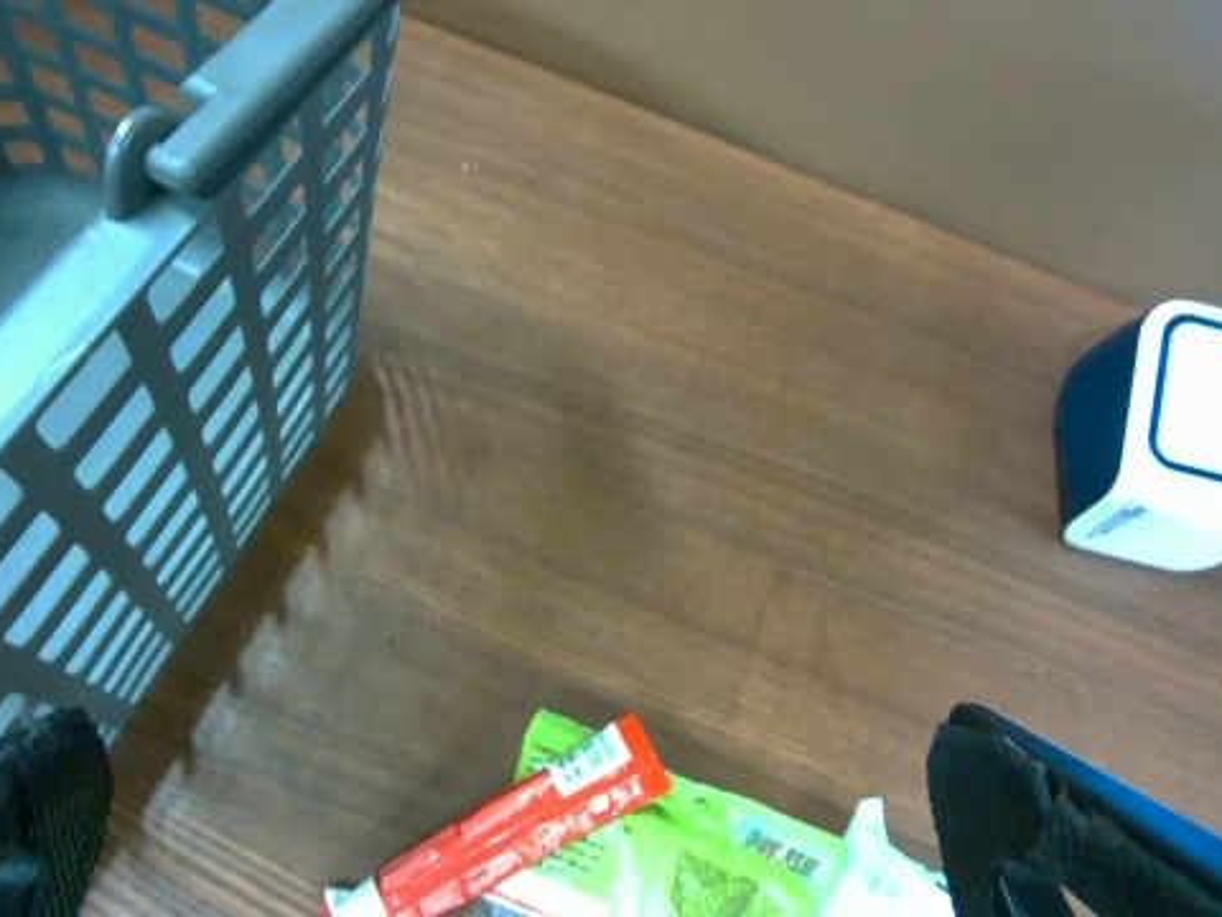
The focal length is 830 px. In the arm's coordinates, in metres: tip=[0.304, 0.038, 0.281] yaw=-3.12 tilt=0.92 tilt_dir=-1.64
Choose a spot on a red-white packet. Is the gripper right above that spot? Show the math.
Red-white packet: pixel (604, 780)
Spot straight below the gripper: (434, 836)
Error right in the image ~ 0.067 m
Error up in the image ~ 0.022 m
Image right, in the arm's axes = (cos(yaw), sin(yaw)) = (cos(-3.12), sin(-3.12)) = (-1.000, -0.022)
Image up, in the arm's axes = (-sin(yaw), cos(yaw)) = (0.022, -1.000)
Move = error right * image right + error up * image up = 0.067 * (-1.000, -0.022) + 0.022 * (0.022, -1.000) = (-0.067, -0.023) m
Target = tip + move = (0.304, 0.038) + (-0.067, -0.023) = (0.237, 0.015) m
Length of the move = sqrt((-0.067)**2 + (-0.023)**2) = 0.071 m
Lined up (within 0.02 m)? 0.071 >= 0.02, so no
